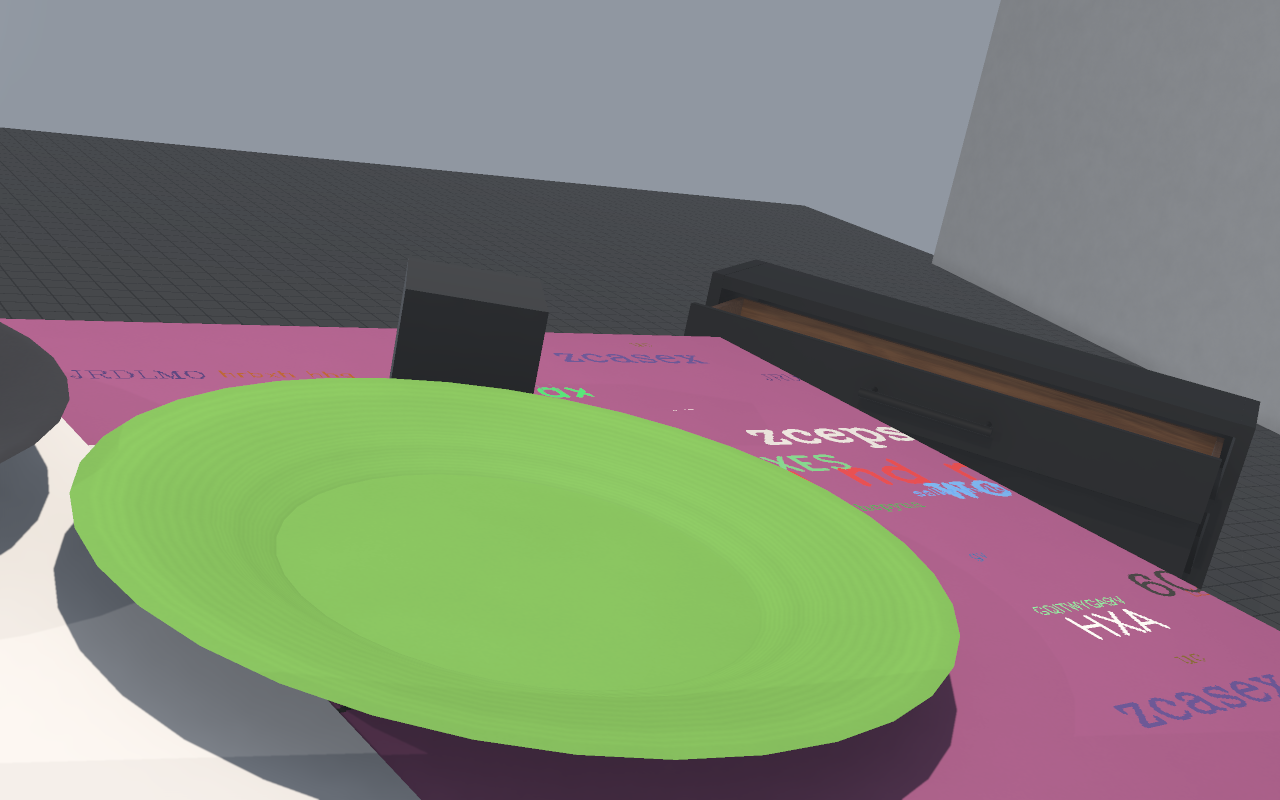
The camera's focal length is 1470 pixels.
Q1. the depth at the plate seen at (514, 568)?
A1. 29.1cm

Q2. the depth at the cube seen at (469, 327)?
A2. 36.4cm

Q3. the depth at the spot at pixel (395, 307)?
A3. 335.8cm

Q4. the depth at the spot at pixel (766, 528)?
A4. 32.4cm

